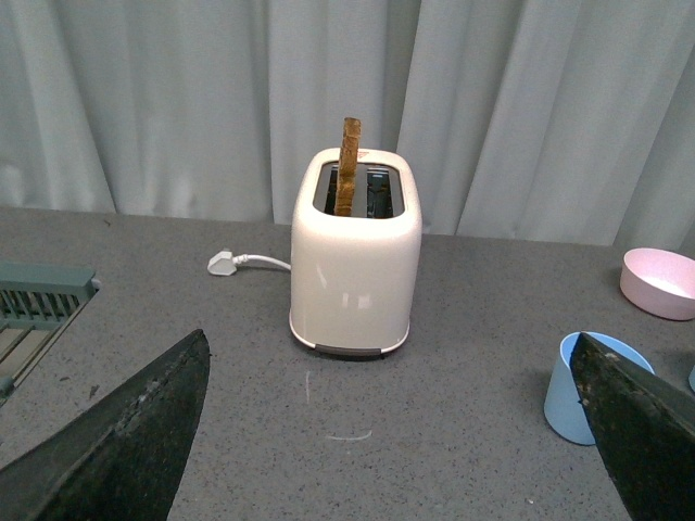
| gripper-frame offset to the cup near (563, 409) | right: 19 centimeters, then down: 24 centimeters, then forward: 20 centimeters |
